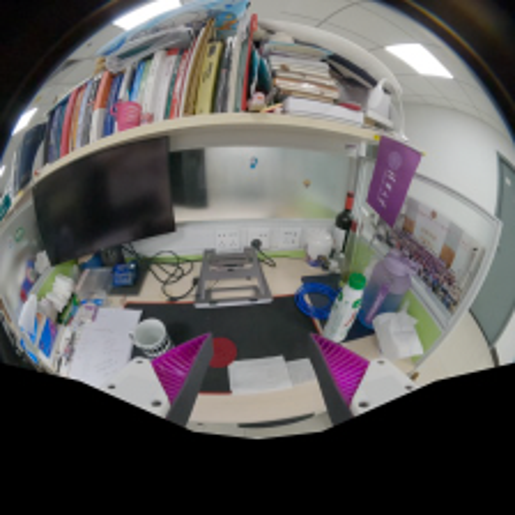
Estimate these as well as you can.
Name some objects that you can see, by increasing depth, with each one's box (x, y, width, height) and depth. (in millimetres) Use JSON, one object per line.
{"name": "purple pennant flag", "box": [368, 136, 53, 92], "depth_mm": 338}
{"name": "white tissue pack", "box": [372, 310, 51, 49], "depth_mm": 358}
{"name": "green and white bottle", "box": [324, 274, 42, 69], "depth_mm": 390}
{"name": "purple water bottle", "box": [359, 251, 57, 78], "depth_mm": 408}
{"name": "white patterned mug", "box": [129, 320, 43, 39], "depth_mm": 409}
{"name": "red round coaster", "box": [209, 338, 28, 30], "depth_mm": 453}
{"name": "black desk mat", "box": [126, 297, 189, 96], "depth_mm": 512}
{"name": "blue cable coil", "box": [294, 283, 44, 37], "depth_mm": 623}
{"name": "gray laptop stand", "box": [195, 248, 79, 60], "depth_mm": 671}
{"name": "wine bottle", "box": [333, 193, 21, 62], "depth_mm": 685}

